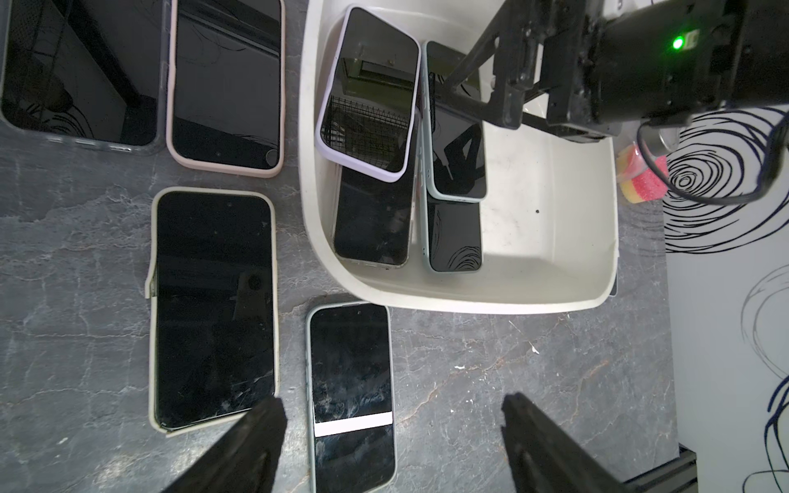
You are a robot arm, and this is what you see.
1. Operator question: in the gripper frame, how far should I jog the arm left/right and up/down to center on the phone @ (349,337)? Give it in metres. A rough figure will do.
left by 0.04, down by 0.08
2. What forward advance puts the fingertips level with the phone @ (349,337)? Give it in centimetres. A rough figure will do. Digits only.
12
